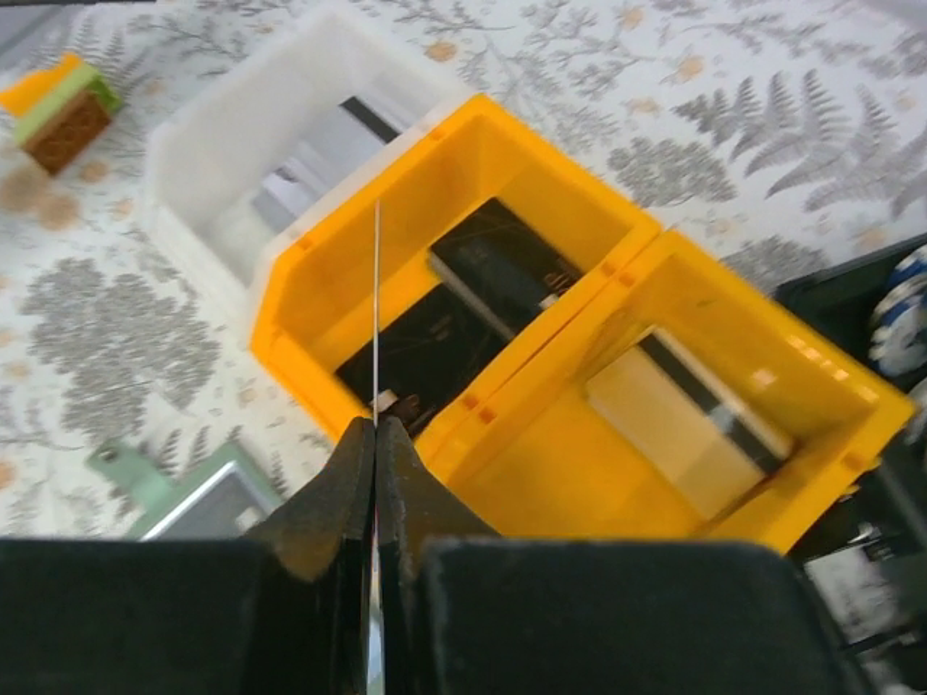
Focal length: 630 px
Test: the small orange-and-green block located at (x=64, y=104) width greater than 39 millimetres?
Yep
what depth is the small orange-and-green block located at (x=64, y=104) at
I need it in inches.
17.2
